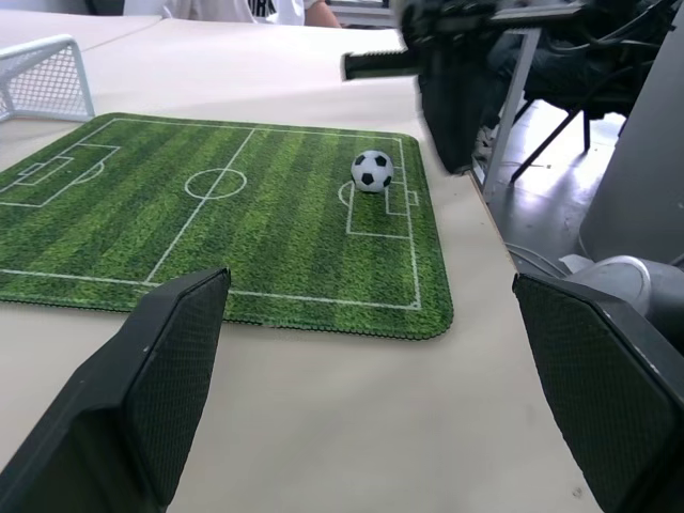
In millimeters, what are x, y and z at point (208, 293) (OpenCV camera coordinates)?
(-28, 7, 90)

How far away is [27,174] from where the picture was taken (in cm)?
23.1

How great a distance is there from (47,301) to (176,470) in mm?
118

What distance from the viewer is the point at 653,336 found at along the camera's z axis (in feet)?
0.227

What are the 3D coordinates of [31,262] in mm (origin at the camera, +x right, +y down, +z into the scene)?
(-127, 2, 171)

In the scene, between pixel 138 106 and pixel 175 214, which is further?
pixel 138 106

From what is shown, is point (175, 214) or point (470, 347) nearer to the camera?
point (470, 347)

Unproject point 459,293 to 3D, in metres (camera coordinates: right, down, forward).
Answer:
(0.047, 0.014, 0.168)

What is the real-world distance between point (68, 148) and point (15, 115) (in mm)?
95

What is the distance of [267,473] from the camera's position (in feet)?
0.358

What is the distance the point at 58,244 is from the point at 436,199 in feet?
0.601

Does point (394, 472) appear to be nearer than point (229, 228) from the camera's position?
Yes

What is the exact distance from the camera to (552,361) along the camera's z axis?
0.087m

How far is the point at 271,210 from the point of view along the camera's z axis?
0.694ft

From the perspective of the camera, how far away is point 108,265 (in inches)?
6.74

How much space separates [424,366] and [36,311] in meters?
0.141

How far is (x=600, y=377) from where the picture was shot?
0.071 metres

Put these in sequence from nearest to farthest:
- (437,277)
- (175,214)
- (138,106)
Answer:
(437,277)
(175,214)
(138,106)

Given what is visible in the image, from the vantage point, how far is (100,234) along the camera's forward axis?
0.188m

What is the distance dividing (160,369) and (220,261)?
114mm

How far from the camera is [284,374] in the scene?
135 millimetres

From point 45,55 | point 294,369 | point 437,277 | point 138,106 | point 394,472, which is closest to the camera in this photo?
point 394,472

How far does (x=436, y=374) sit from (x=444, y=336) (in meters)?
0.018
